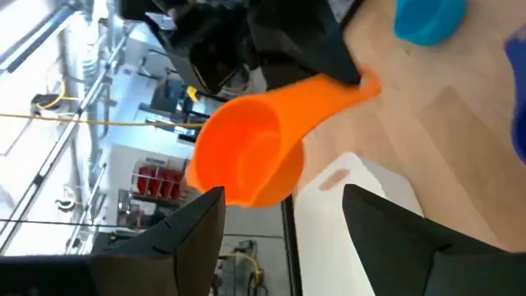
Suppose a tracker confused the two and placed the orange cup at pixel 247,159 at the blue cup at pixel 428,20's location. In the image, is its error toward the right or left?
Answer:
right
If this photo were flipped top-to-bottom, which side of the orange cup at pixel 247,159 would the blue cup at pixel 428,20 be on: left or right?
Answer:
right
